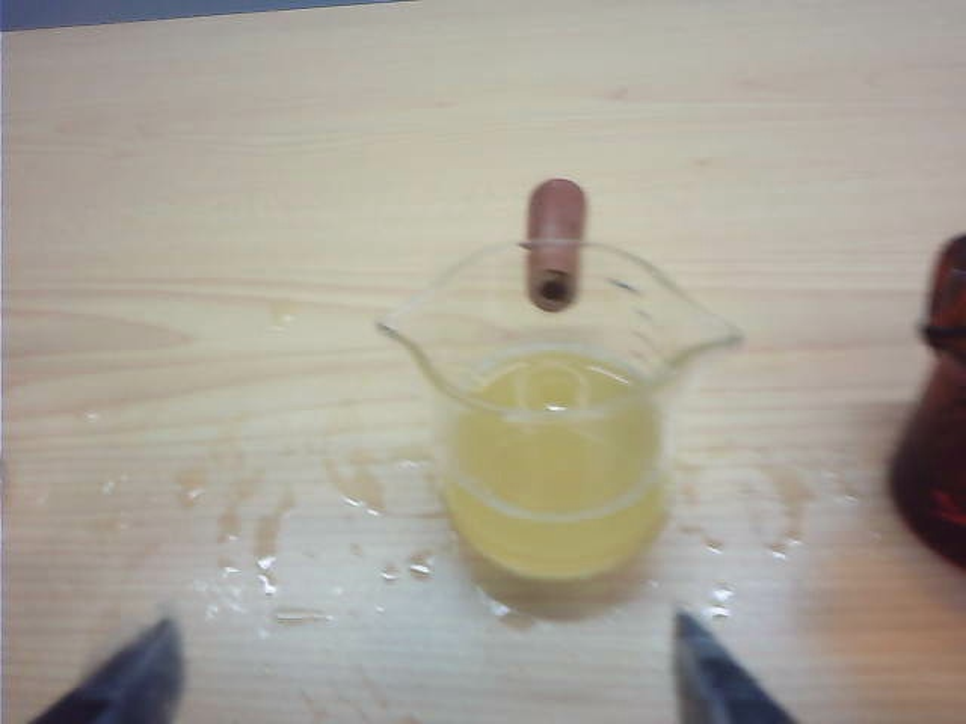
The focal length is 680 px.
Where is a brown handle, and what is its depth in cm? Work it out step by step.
Location: (559, 207)
Edge pixels: (527, 242), (578, 248)
Span in pixels = √((578 − 527)² + (248 − 242)²) = 51 px
True span ≈ 1.4 cm
Depth = focal length × true span / span in pixels = 680 × 1.4 / 51 = 18.7 cm
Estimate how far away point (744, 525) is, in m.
0.167
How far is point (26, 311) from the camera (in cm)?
25.5
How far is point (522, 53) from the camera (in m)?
0.414
